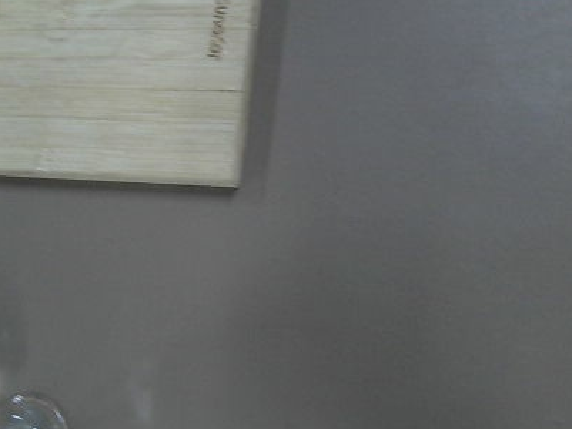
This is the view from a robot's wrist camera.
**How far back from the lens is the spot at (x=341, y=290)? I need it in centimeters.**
43.0

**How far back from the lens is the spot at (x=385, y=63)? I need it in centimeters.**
44.9

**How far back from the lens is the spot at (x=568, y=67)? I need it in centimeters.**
42.0

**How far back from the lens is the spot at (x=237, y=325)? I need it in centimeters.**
44.3

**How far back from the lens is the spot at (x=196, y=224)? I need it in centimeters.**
46.2

